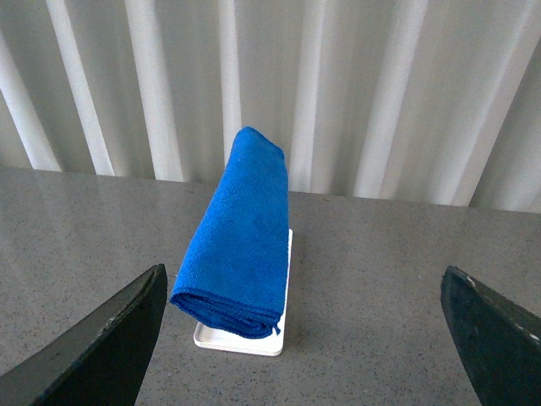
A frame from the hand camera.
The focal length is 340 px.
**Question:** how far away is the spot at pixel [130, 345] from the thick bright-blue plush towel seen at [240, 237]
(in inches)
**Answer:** 10.2 inches

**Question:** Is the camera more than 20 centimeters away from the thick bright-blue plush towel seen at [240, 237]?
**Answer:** yep

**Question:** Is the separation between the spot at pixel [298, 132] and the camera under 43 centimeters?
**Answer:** nope

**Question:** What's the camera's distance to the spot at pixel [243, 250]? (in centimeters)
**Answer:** 32.7 centimeters

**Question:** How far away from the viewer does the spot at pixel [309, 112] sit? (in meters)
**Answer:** 0.636 meters

